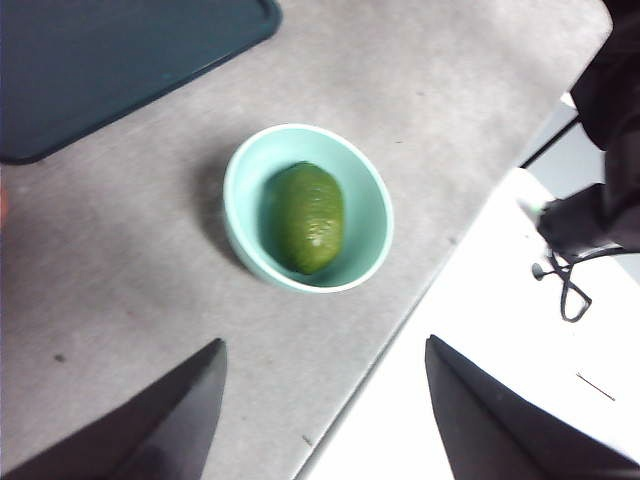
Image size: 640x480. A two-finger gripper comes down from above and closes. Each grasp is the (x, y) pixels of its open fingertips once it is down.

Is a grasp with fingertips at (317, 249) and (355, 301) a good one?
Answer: Yes

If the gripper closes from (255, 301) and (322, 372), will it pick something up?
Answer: No

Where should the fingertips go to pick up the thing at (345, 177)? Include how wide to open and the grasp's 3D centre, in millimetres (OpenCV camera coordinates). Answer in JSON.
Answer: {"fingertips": [[325, 220], [385, 288]], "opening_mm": 68, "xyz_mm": [21, 11, 339]}

